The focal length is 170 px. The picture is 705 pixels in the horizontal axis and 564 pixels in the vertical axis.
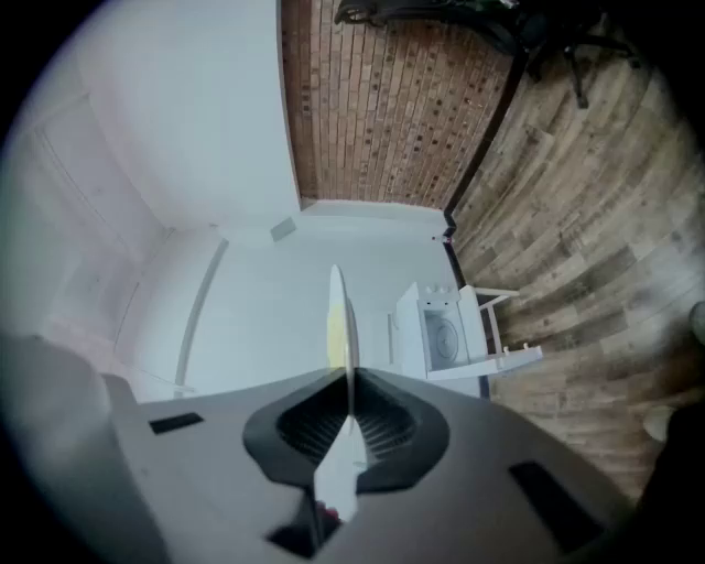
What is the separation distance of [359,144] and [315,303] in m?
1.121

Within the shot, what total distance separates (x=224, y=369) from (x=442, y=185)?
2098mm

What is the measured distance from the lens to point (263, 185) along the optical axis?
1017 mm

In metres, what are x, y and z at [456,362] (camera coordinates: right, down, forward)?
(0.498, 0.391, 0.683)

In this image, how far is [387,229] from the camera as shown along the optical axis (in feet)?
4.474

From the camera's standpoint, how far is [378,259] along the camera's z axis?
49.61 inches

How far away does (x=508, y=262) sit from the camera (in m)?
0.828

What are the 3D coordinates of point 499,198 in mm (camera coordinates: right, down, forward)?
(991, -567, 844)

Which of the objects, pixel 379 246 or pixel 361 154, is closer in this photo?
pixel 361 154

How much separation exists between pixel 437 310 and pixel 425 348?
0.698 ft

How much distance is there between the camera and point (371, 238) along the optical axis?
1356 millimetres

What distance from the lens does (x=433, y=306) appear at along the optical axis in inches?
29.82

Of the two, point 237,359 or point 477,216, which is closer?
point 237,359

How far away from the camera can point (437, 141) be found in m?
0.881

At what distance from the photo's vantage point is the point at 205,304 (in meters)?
0.987

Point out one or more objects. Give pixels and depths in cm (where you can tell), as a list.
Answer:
- plate (338, 315)
- open microwave (444, 335): 81.8 cm

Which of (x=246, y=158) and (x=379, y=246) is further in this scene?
(x=379, y=246)

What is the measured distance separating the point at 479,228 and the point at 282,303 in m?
1.540
